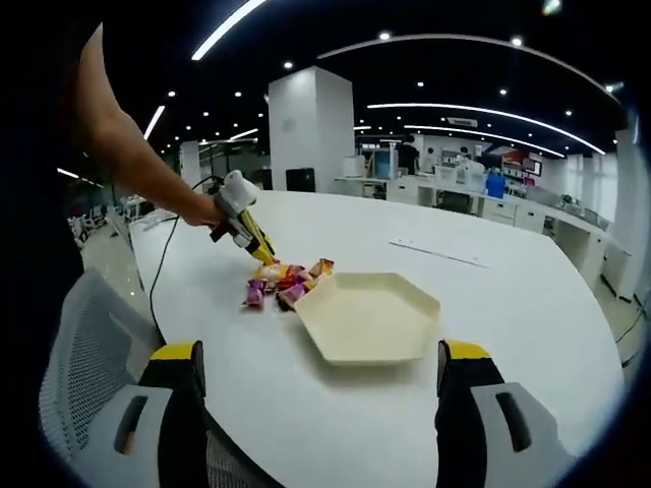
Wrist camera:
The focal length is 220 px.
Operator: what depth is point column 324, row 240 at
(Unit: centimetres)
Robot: 63.8 centimetres
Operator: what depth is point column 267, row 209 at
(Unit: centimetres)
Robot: 107.8 centimetres
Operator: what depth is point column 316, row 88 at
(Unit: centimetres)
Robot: 237.5 centimetres
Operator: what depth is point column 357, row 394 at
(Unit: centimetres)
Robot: 19.5 centimetres
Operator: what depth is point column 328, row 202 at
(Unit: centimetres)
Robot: 117.4 centimetres
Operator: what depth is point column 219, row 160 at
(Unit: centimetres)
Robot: 533.8 centimetres
